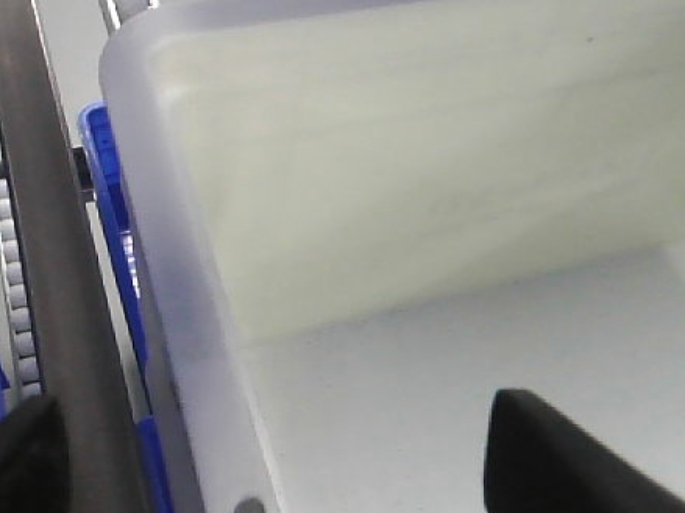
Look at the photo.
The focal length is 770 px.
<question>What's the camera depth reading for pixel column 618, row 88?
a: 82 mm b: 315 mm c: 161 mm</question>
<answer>b</answer>
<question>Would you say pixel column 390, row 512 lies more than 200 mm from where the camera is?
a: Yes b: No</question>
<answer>a</answer>
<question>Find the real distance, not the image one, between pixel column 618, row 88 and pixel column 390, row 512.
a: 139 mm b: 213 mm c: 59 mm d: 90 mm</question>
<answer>b</answer>
